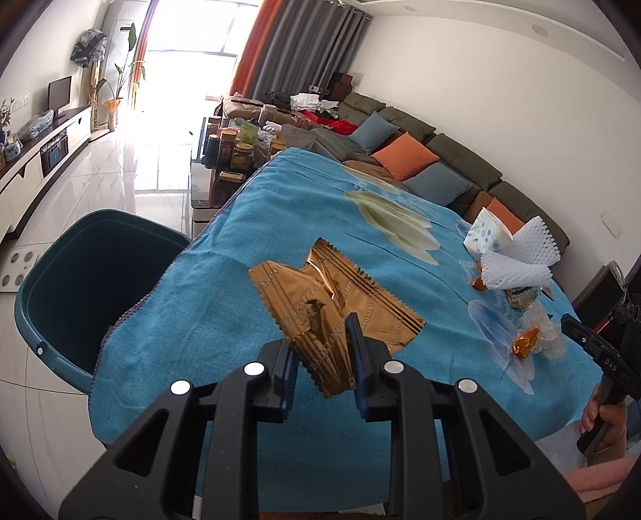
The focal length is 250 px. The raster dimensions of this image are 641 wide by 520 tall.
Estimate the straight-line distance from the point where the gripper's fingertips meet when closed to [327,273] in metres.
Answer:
0.028

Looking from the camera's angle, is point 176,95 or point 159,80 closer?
point 159,80

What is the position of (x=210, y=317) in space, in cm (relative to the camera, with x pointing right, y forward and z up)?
(-6.0, 12.1, -3.1)

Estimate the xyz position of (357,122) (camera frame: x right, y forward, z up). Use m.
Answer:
(0.353, 2.216, 1.401)

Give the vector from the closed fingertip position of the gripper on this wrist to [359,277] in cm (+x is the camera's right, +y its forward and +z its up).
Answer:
(2.1, 0.7, 2.5)

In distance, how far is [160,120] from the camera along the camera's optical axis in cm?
215.4

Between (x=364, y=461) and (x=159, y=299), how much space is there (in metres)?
0.141

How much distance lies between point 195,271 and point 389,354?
0.122m

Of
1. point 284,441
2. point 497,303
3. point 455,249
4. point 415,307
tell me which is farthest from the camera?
point 455,249

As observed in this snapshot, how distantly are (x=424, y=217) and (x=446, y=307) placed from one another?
0.190 metres

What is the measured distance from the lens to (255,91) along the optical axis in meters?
2.581

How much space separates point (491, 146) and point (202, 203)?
77.00 inches

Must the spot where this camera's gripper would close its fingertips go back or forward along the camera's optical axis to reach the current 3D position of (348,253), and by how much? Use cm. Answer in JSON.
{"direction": "forward", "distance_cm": 8.0}

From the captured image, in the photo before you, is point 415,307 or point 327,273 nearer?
point 327,273

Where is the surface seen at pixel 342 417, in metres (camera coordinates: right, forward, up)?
(0.010, 0.107, -0.079)

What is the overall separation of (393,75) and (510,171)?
1.778 m

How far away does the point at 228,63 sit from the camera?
2.596 meters

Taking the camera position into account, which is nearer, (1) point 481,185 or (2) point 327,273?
(2) point 327,273

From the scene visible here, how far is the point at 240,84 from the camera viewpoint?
8.009 feet

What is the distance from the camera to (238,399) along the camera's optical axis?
0.060m

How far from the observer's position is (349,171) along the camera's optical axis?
378mm

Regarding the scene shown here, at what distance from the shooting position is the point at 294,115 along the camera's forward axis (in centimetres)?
209.6

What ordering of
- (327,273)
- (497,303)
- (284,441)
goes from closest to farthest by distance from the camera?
(284,441)
(327,273)
(497,303)

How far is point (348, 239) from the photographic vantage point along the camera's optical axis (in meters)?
0.226

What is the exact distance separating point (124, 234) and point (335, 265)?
25.1 cm

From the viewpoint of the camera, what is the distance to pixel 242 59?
2193mm

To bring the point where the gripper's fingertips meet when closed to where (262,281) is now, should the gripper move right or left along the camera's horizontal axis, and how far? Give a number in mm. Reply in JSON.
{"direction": "left", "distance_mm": 25}
